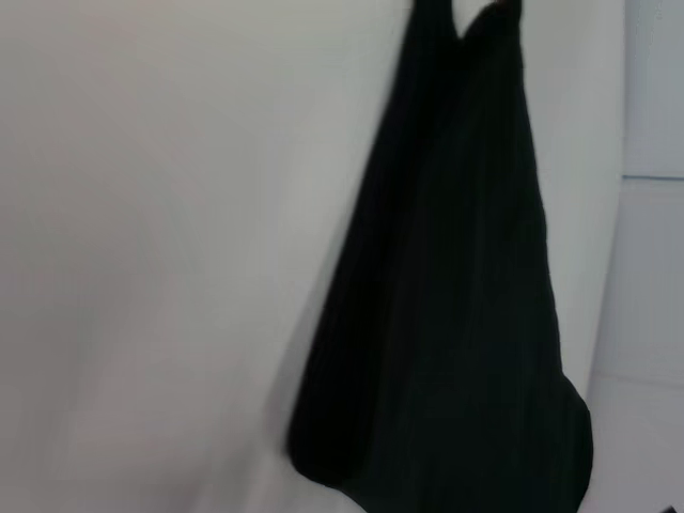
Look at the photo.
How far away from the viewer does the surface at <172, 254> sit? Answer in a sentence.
From where the picture was taken, the surface at <172, 254> is about 5.7 in away.
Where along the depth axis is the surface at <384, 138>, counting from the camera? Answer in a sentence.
Looking through the camera, the surface at <384, 138> is about 9.5 in away.
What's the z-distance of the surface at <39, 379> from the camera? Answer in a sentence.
The surface at <39, 379> appears at a camera distance of 4.6 in.
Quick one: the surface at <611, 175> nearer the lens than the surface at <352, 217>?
No.
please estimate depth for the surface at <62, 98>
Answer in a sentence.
The camera is separated from the surface at <62, 98> by 4.6 in.
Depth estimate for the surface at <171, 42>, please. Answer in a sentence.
The surface at <171, 42> appears at a camera distance of 5.5 in.
